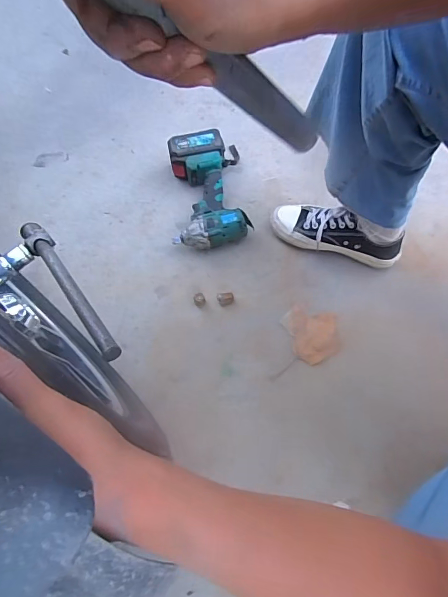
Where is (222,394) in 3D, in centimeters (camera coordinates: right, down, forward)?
(-0.2, 16.5, 66.2)

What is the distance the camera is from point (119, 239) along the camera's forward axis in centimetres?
79.4

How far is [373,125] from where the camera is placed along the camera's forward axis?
20.56 inches

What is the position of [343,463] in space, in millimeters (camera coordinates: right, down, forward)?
(190, 262, 615)

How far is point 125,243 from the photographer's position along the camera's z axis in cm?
79.1

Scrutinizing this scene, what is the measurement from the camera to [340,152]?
0.617 meters

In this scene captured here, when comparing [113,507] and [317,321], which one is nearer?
[113,507]

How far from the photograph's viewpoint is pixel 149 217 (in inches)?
32.09

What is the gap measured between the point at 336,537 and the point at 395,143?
489 millimetres

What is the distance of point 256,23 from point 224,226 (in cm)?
55.9

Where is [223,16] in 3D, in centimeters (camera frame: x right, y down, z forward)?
(0.0, -12.1, 16.6)

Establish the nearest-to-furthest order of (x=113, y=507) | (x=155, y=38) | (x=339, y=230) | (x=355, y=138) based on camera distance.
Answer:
(x=155, y=38) < (x=113, y=507) < (x=355, y=138) < (x=339, y=230)

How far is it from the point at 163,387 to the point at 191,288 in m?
0.196

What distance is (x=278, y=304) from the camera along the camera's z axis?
2.383 feet

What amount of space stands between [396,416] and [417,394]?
5.2 centimetres

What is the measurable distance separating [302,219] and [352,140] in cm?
18.8

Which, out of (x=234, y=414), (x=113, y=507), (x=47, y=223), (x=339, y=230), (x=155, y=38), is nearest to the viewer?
(x=155, y=38)

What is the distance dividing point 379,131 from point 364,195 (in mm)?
115

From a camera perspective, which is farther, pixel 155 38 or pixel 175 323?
pixel 175 323

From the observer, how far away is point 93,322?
13.26 inches

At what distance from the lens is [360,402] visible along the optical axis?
651 millimetres

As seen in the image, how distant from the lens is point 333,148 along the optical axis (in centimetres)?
62.8

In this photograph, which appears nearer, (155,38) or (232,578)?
(155,38)
